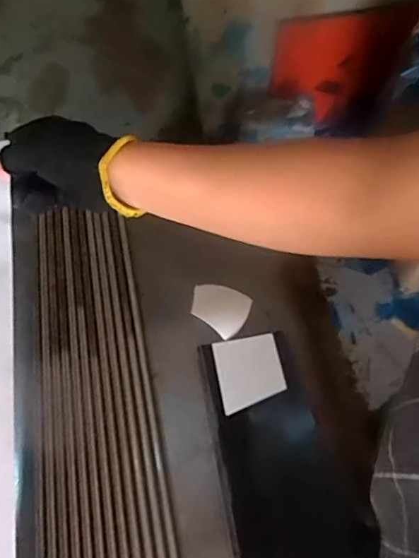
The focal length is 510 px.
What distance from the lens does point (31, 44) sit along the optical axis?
1.91 metres

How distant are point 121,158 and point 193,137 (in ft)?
4.03

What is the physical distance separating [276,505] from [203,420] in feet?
0.34

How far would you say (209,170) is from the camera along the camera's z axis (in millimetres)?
379

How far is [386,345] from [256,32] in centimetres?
87.3

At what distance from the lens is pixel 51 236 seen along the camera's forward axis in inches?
22.66

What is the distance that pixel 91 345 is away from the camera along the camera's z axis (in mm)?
547

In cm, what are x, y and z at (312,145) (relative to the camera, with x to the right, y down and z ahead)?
(7.3, -9.5, 36.5)

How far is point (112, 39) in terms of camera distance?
5.824 feet

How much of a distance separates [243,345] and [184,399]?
0.08 meters

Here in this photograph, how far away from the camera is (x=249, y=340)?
0.54m

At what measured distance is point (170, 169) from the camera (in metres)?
0.39

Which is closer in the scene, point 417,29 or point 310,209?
point 310,209

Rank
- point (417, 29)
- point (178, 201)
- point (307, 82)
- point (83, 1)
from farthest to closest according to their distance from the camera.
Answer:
point (83, 1)
point (307, 82)
point (417, 29)
point (178, 201)

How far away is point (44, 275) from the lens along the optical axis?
0.56 metres

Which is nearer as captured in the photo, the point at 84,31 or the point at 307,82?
the point at 307,82

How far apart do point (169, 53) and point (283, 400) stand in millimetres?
1429

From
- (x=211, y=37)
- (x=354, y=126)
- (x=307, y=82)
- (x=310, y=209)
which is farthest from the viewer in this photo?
(x=354, y=126)

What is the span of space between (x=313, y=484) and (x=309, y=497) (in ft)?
0.04

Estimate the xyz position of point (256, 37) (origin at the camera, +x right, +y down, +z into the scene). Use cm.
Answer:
(12.0, -62.3, 131.3)

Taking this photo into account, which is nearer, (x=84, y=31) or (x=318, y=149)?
(x=318, y=149)

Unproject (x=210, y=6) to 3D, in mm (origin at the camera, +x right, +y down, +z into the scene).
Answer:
(2, -650, 1215)

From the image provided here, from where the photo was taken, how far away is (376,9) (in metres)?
1.22
